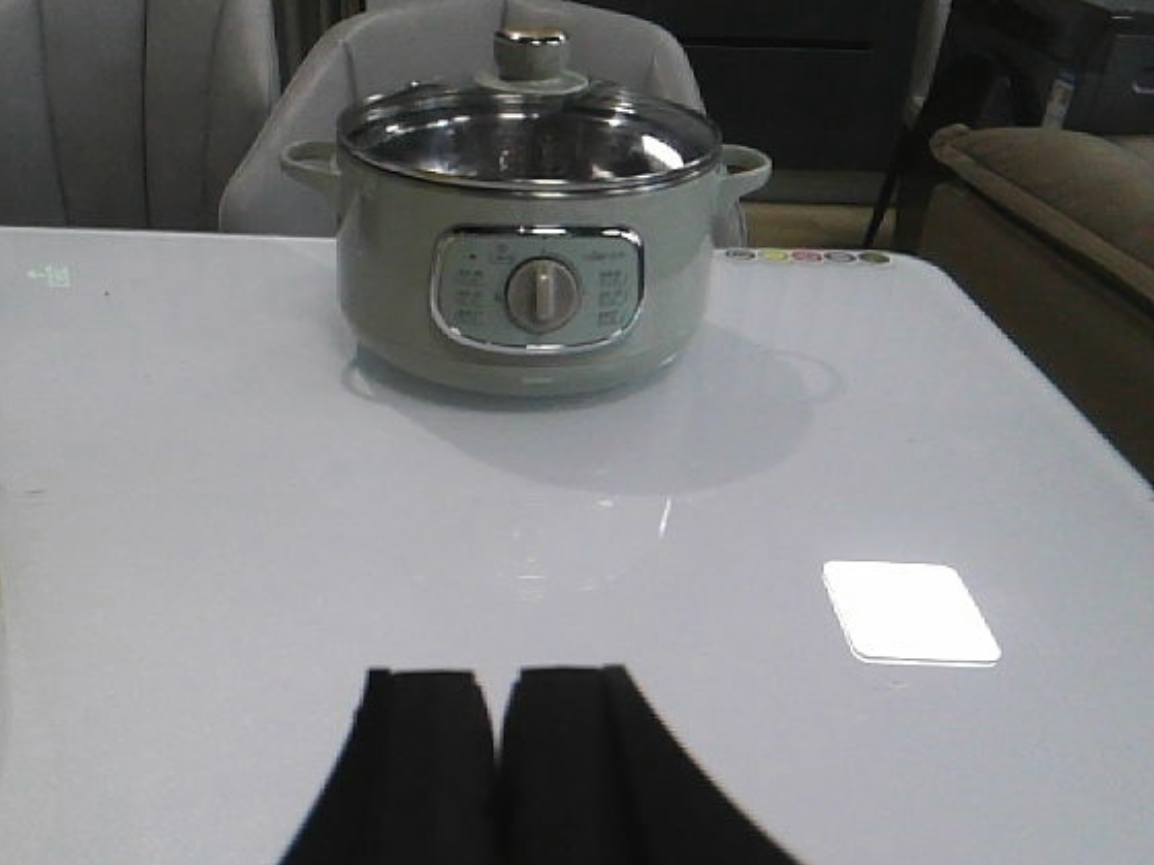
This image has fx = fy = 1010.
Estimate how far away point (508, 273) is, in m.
0.552
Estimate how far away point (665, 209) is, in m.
0.567
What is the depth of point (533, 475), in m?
0.559
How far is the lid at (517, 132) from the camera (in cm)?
61.3
